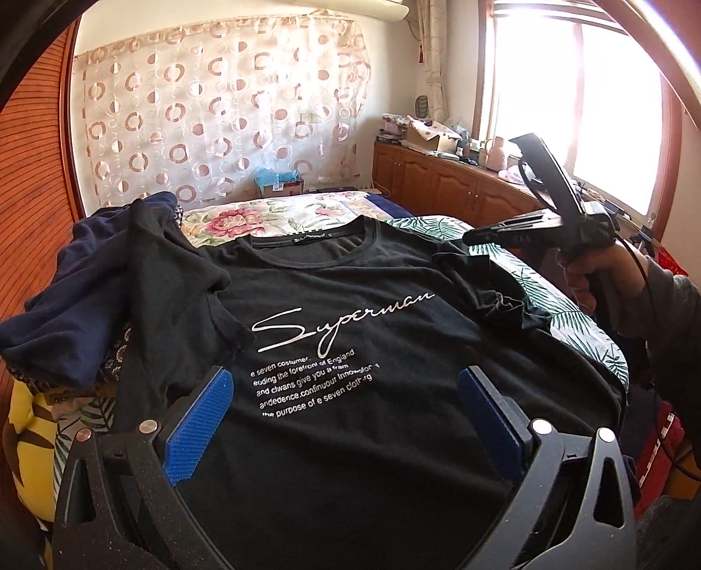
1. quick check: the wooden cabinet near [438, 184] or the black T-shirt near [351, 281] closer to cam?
black T-shirt
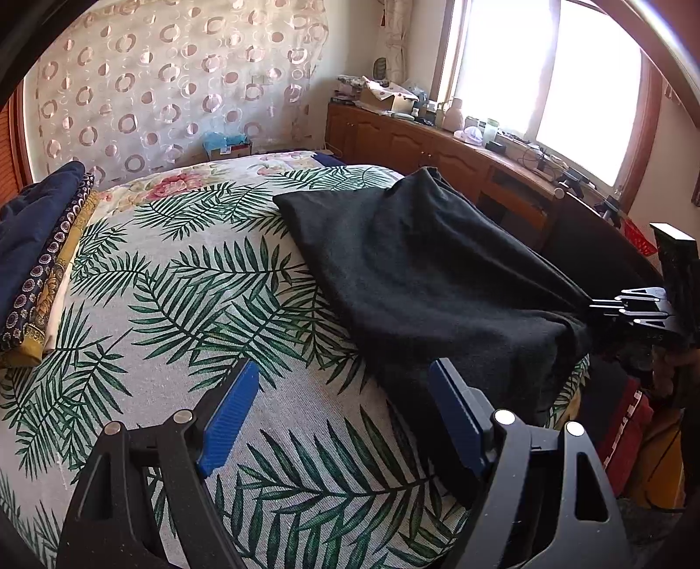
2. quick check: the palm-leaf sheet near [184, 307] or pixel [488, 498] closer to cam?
pixel [488, 498]
